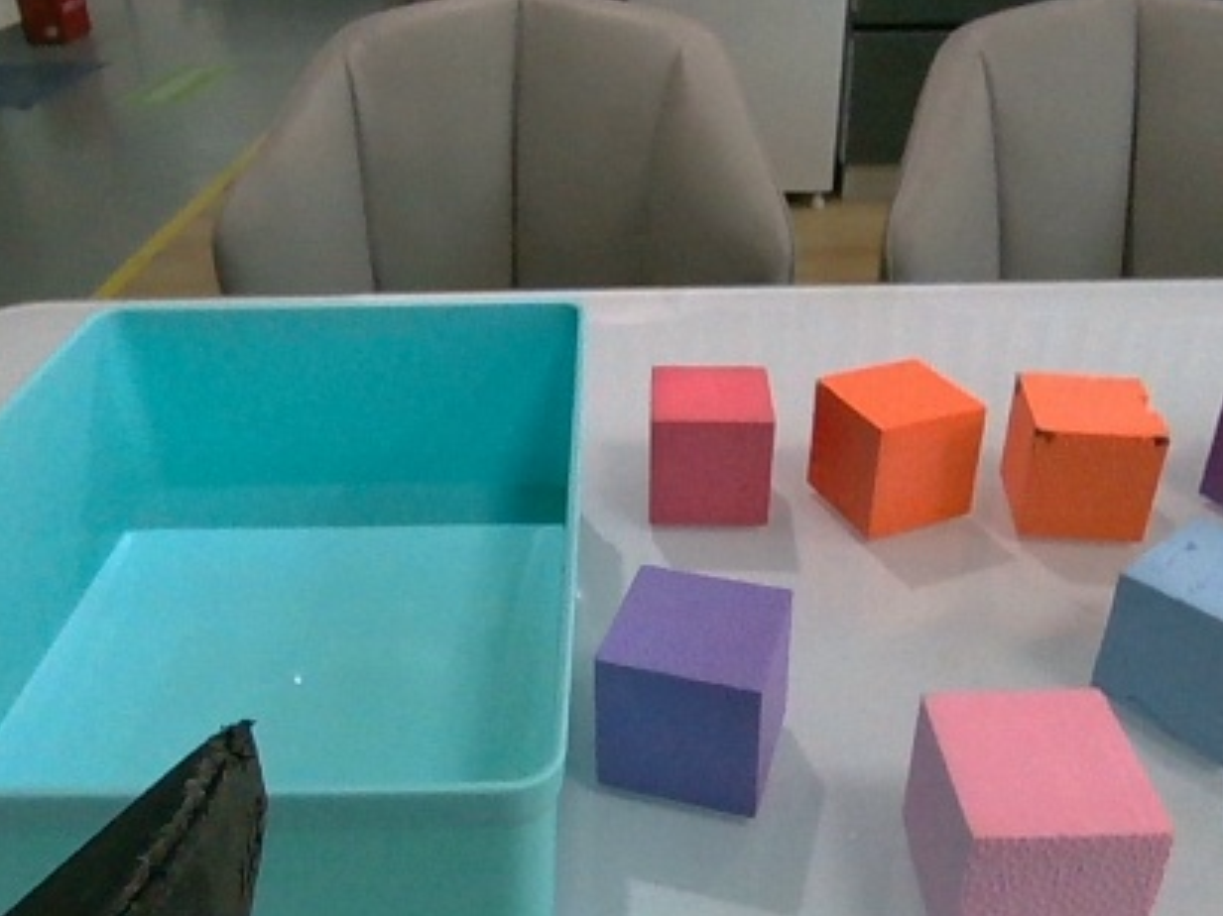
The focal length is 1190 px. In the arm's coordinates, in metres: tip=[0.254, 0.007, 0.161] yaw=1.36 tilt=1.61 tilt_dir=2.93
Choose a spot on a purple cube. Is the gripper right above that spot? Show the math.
Purple cube: at (694, 655)
Where the gripper would land: below the image
Error right in the image ≈ 0.029 m
Error up in the image ≈ 0.246 m
Image right, in the arm's axes = (cos(yaw), sin(yaw)) = (cos(1.36), sin(1.36)) = (0.209, 0.978)
Image up, in the arm's axes = (-sin(yaw), cos(yaw)) = (-0.978, 0.209)
Move = error right · image right + error up · image up = 0.029 · (0.209, 0.978) + 0.246 · (-0.978, 0.209) = (-0.235, 0.080) m
New position = tip + move = (0.254, 0.007) + (-0.235, 0.080) = (0.019, 0.087) m
Distance to move = √((-0.235)² + 0.080²) = 0.248 m
Lined up (within 0.02 m)? 0.248 ≥ 0.02, so no
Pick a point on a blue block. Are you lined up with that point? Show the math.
Blue block: at (1221, 617)
Where the gripper would land: below the image
Error right in the image ≈ 0.218 m
Error up in the image ≈ 0.265 m
Image right, in the arm's axes = (cos(yaw), sin(yaw)) = (cos(1.36), sin(1.36)) = (0.209, 0.978)
Image up, in the arm's axes = (-sin(yaw), cos(yaw)) = (-0.978, 0.209)
Move = error right · image right + error up · image up = 0.218 · (0.209, 0.978) + 0.265 · (-0.978, 0.209) = (-0.214, 0.269) m
New position = tip + move = (0.254, 0.007) + (-0.214, 0.269) = (0.040, 0.276) m
Distance to move = √((-0.214)² + 0.269²) = 0.344 m
Lined up (within 0.02 m)? 0.344 ≥ 0.02, so no
